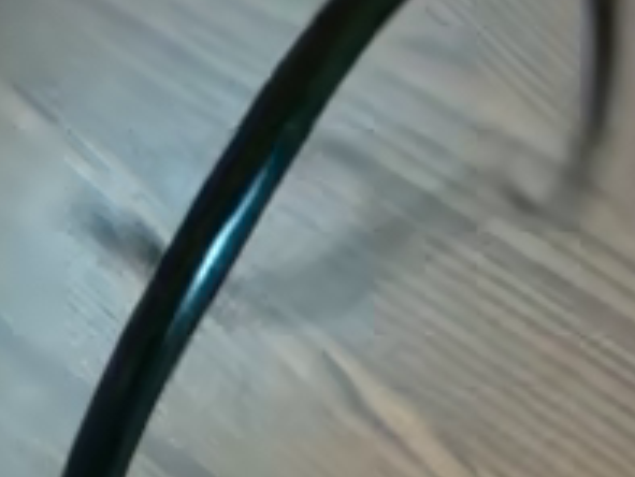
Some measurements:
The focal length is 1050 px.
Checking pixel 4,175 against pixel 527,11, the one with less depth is pixel 4,175.
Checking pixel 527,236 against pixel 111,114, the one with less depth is pixel 111,114.
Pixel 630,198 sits 475 millimetres from the camera.
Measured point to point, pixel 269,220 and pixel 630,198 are 157 millimetres apart.
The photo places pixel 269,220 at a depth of 415 millimetres.
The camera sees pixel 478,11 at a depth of 440 millimetres.
